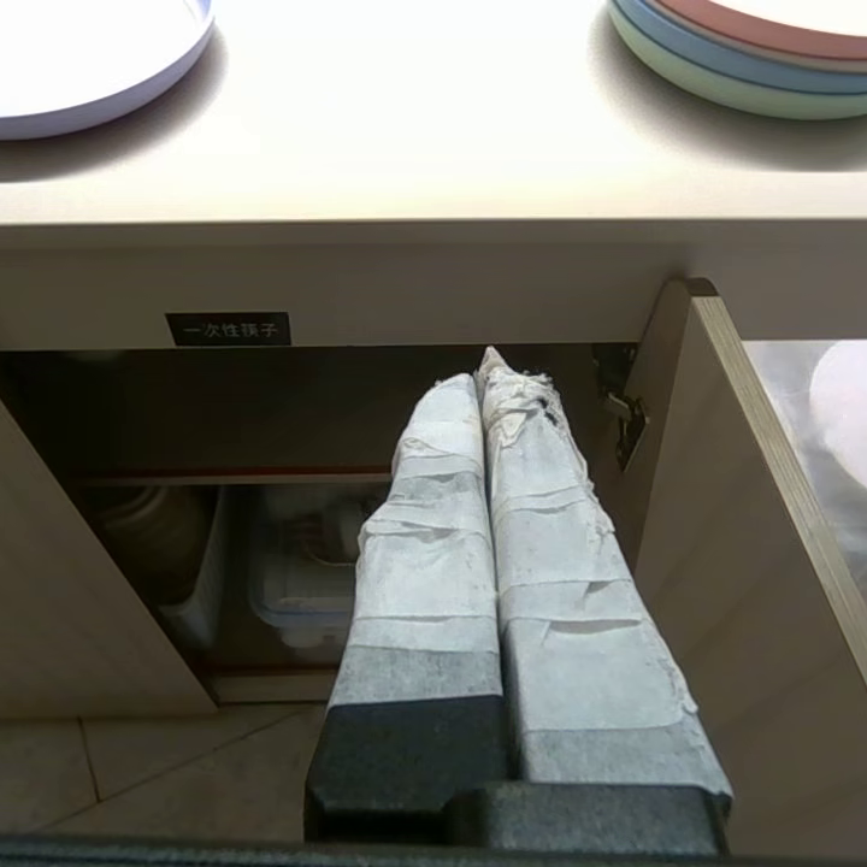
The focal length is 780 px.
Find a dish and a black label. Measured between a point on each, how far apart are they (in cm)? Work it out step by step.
Dish: at (21, 60), depth ~ 41.4 cm
Black label: at (228, 330), depth ~ 43.7 cm
Difference across the image ~ 17.6 cm
Depth difference = 43.7 - 41.4 = 2.3 cm
Distance = sqrt(difference across the image**2 + depth difference**2) = sqrt(17.6**2 + 2.3**2) = 17.7 cm
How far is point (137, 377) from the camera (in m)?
0.823
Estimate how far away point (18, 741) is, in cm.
109.6
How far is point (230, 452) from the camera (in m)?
0.790
